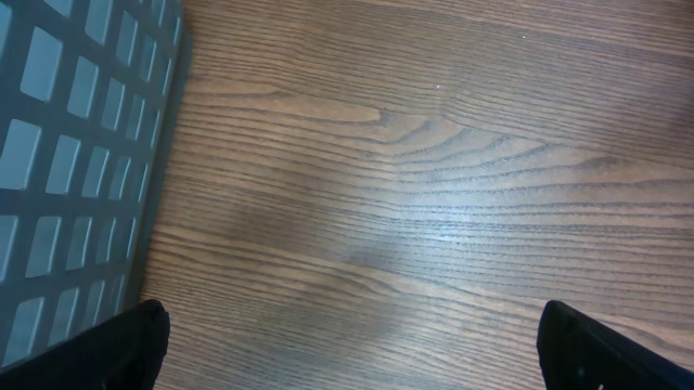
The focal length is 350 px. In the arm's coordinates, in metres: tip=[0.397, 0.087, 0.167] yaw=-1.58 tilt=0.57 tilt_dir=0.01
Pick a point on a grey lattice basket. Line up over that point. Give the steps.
Grey lattice basket: pixel (94, 53)
Spot straight below the gripper: (350, 267)
Gap right in the picture ~ -0.120 m
Gap up in the picture ~ 0.106 m
Picture right, in the arm's axes = (cos(yaw), sin(yaw)) = (cos(-1.58), sin(-1.58)) = (-0.009, -1.000)
Picture up, in the arm's axes = (-sin(yaw), cos(yaw)) = (1.000, -0.009)
Move = gap right * picture right + gap up * picture up = -0.120 * (-0.009, -1.000) + 0.106 * (1.000, -0.009) = (0.107, 0.119) m
Target = tip + move = (0.397, 0.087) + (0.107, 0.119) = (0.504, 0.206) m
Distance to move = sqrt(0.107**2 + 0.119**2) = 0.160 m
Lined up to begin with (within 0.02 m)? 0.160 >= 0.02, so no
